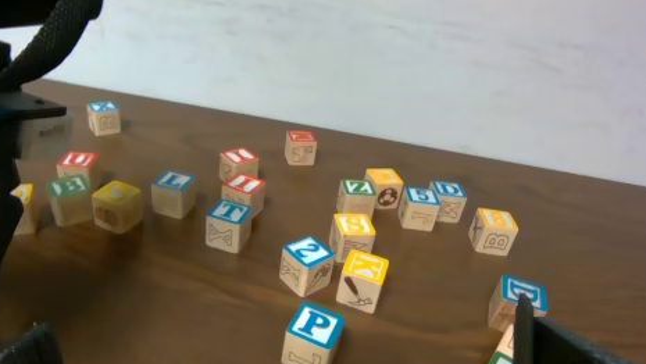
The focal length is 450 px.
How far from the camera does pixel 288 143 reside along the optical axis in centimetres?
51.3

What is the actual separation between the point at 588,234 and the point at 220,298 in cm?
38.1

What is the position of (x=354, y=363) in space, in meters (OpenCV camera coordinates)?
(0.021, 0.119, 0.293)

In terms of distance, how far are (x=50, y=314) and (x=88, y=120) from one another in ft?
1.07

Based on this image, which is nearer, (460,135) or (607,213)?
(607,213)

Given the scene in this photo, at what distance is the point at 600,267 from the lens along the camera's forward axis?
1.412ft

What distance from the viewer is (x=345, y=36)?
56.8cm

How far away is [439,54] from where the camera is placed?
56.6 centimetres

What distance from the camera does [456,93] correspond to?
0.59m

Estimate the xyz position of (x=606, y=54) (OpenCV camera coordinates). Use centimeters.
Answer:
(32.2, -14.5, 54.7)

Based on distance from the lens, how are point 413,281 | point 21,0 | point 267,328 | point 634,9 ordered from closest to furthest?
point 21,0, point 267,328, point 413,281, point 634,9

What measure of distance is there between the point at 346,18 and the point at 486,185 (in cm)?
26.0

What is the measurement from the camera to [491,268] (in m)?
0.40

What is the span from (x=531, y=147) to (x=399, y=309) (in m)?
0.37

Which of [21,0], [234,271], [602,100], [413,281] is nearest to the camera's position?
[21,0]

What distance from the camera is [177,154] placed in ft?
1.64

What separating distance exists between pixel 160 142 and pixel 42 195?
152 millimetres

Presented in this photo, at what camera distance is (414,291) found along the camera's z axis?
36.4 cm

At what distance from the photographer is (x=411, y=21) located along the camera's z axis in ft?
1.81

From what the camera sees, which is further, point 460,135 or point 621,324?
point 460,135

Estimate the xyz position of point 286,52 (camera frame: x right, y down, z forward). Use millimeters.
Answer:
(-47, -167, 585)

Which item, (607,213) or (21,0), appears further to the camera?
(607,213)

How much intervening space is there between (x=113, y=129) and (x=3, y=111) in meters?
0.33
